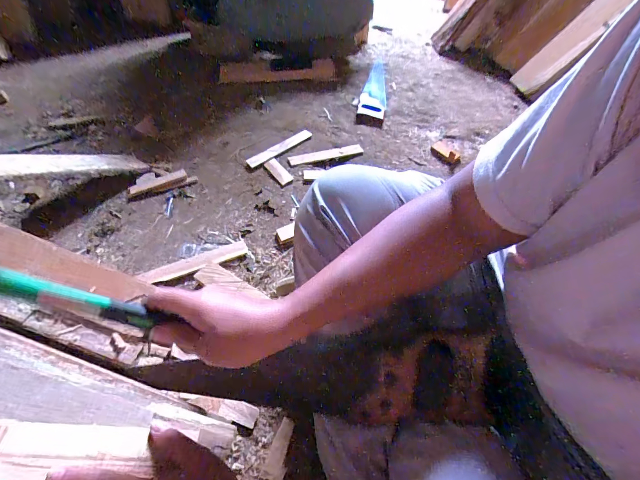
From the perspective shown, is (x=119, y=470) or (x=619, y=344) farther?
(x=119, y=470)

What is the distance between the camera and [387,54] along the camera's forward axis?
1.272 m

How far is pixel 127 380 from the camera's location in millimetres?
441

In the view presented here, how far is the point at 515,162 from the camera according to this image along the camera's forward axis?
27.2 cm

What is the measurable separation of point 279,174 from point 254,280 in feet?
1.030

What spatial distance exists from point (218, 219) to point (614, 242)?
680 millimetres

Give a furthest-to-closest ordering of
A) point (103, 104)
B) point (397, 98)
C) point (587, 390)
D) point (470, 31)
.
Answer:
point (470, 31) > point (397, 98) > point (103, 104) > point (587, 390)

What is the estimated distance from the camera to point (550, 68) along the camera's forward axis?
3.294 ft

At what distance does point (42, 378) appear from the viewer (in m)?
0.349

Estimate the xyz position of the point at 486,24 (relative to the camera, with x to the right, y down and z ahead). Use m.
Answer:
(0.650, -0.843, 1.204)

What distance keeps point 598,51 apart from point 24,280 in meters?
0.485

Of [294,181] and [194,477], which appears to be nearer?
[194,477]

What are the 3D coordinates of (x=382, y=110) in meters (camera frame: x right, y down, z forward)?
(0.201, -0.416, 0.987)

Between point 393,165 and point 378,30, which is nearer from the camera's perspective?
point 393,165

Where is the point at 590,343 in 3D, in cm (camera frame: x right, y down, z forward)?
(21.7, 8.3, 24.6)

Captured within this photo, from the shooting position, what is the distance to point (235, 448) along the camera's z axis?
1.496 feet

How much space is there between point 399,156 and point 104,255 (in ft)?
2.527

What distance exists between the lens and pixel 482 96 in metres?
1.067

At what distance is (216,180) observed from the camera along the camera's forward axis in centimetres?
79.0

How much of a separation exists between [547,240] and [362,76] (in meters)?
1.022

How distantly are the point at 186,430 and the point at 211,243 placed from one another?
1.318ft

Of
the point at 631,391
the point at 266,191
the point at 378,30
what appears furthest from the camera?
the point at 378,30

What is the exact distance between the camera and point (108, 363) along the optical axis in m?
0.474
